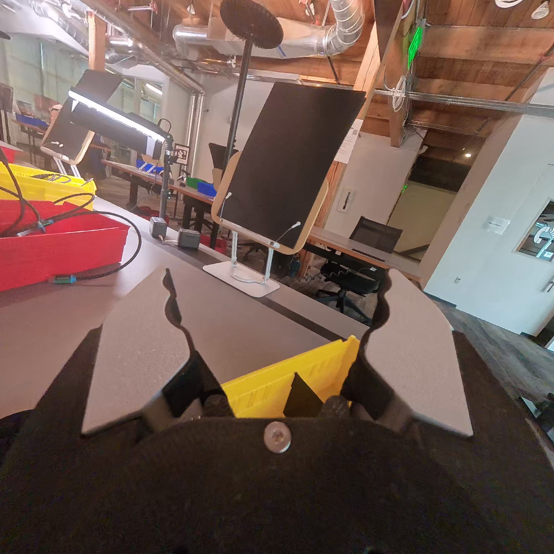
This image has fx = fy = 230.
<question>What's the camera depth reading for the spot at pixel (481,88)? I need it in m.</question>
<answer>The estimated depth of the spot at pixel (481,88) from the camera is 3.8 meters.</answer>
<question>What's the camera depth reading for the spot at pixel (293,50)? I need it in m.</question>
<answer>The estimated depth of the spot at pixel (293,50) from the camera is 3.0 meters.</answer>
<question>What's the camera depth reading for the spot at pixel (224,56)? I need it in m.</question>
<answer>The estimated depth of the spot at pixel (224,56) from the camera is 4.2 meters.</answer>
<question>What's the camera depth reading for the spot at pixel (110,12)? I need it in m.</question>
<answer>The estimated depth of the spot at pixel (110,12) from the camera is 3.7 meters.</answer>
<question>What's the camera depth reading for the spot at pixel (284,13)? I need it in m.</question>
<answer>The estimated depth of the spot at pixel (284,13) from the camera is 3.6 meters.</answer>
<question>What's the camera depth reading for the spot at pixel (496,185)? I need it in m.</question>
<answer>The estimated depth of the spot at pixel (496,185) from the camera is 3.5 meters.</answer>
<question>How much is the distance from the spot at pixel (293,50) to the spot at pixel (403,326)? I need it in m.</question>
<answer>The 3D distance between the spot at pixel (293,50) and the spot at pixel (403,326) comes to 4.2 meters.</answer>
